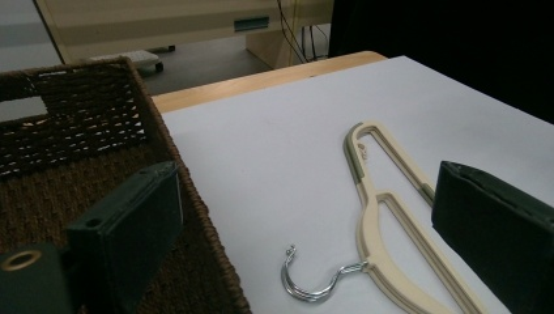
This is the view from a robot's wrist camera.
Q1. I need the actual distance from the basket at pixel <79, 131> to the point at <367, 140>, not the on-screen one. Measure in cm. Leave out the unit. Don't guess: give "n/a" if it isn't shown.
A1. 38.2

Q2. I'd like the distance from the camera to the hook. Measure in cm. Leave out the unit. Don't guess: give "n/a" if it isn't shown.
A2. 25.0

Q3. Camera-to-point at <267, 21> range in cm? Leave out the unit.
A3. 158.0

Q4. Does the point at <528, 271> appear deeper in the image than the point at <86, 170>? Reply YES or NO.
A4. NO

